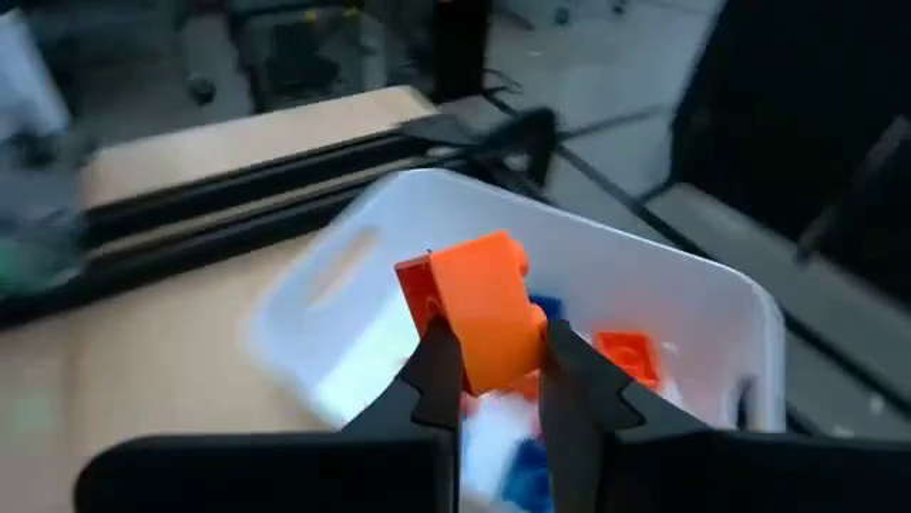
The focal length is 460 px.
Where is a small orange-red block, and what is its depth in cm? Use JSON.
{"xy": [484, 302], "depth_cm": 9.6}
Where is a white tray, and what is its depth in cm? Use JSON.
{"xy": [683, 307], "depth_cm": 23.7}
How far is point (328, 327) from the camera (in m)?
0.240
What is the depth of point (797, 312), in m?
1.422
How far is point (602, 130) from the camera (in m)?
2.193
